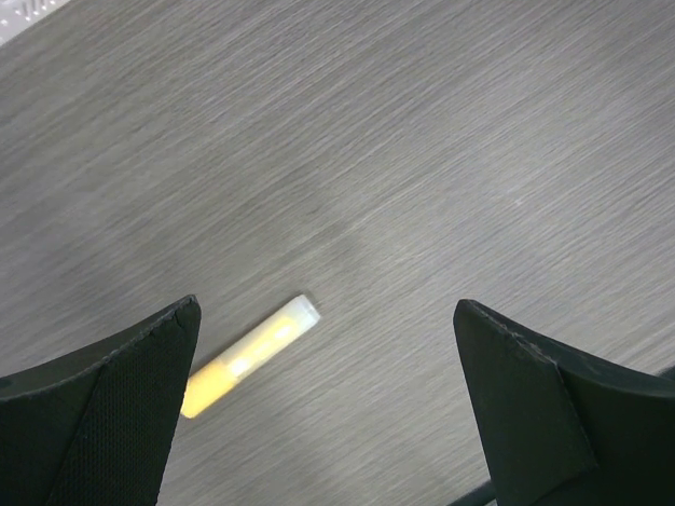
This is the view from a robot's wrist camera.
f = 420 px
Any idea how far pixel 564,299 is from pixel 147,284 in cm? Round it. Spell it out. Thirty-one centimetres.
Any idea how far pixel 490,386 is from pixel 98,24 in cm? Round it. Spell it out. Thirty-three centimetres.
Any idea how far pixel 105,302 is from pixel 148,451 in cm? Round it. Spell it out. Twenty-three centimetres.
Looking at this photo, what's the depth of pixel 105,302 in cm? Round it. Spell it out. Thirty centimetres.
